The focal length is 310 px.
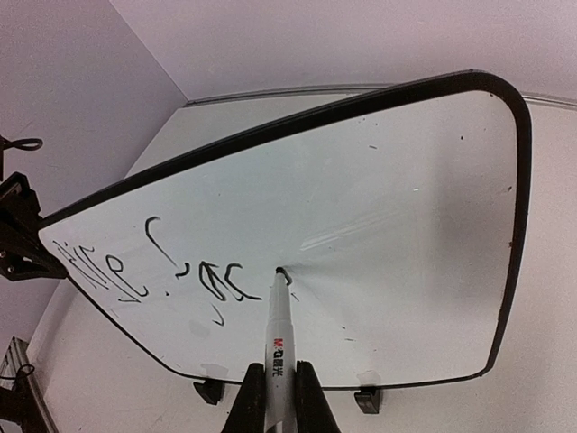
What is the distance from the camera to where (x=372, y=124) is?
0.302 feet

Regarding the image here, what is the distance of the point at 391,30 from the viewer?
0.374 metres

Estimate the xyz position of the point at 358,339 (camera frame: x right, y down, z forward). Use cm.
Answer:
(4.5, 7.2, 17.0)

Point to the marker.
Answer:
(279, 326)

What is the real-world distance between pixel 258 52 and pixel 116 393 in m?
0.612

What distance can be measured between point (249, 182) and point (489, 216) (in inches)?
3.73

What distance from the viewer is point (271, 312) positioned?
0.116 metres

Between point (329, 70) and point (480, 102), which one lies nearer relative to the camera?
point (480, 102)

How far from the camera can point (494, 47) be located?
12.11 inches

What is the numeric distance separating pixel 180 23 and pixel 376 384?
683mm

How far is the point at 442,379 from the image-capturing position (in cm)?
18.8

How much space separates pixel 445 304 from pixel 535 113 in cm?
33.4

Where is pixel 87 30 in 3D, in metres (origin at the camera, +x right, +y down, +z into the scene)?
(-0.437, -0.421, 0.516)

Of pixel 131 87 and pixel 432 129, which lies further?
pixel 131 87

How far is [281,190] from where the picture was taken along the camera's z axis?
116mm

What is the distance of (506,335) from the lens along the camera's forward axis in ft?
0.651

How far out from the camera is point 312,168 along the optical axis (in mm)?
107
